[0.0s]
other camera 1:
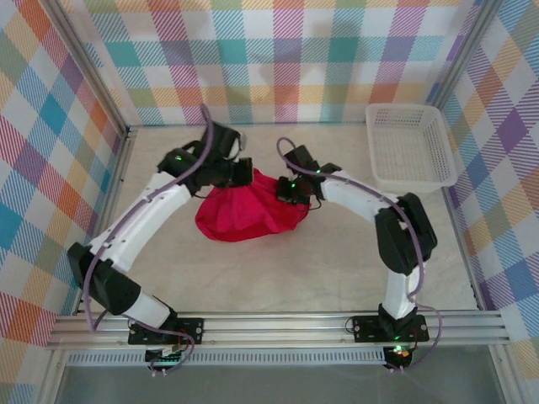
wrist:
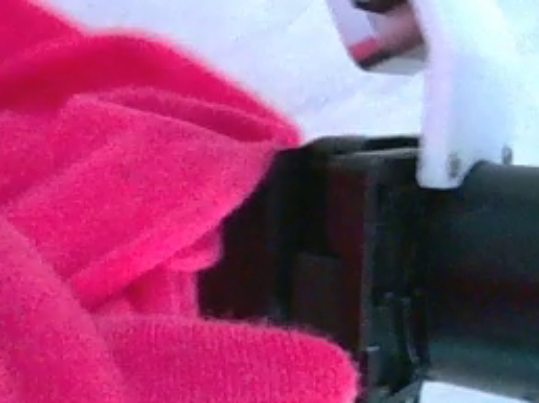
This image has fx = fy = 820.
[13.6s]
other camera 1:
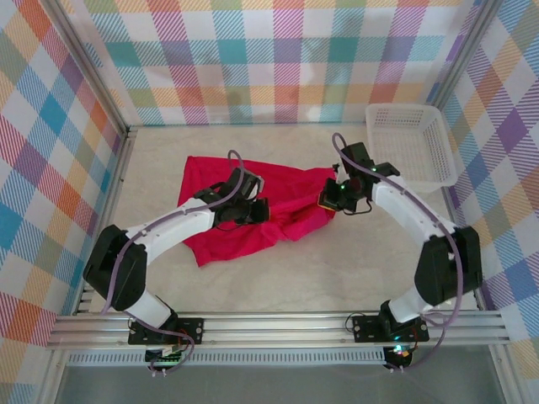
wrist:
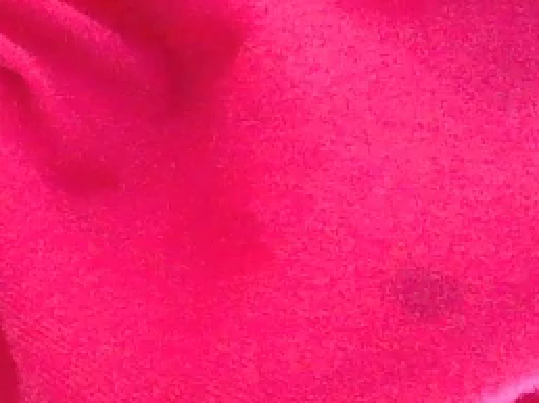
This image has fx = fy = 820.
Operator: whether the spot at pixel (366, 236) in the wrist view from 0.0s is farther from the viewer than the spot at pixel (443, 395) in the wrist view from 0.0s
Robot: Nope
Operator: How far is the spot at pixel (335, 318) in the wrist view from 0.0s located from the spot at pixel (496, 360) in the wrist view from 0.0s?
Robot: Roughly 36 millimetres in a straight line.
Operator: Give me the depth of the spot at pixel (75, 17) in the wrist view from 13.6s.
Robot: The camera is 167 millimetres from the spot at pixel (75, 17) in the wrist view from 13.6s.
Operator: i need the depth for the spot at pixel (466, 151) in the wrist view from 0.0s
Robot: It's 207 millimetres away.
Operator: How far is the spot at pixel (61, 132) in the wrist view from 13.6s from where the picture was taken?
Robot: Depth: 157 millimetres.
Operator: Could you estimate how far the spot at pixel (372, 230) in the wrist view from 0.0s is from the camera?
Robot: The camera is 187 millimetres from the spot at pixel (372, 230) in the wrist view from 0.0s.
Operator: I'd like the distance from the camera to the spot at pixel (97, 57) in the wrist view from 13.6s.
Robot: Looks like 167 millimetres.
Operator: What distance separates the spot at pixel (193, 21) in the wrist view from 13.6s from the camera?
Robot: Approximately 174 millimetres.
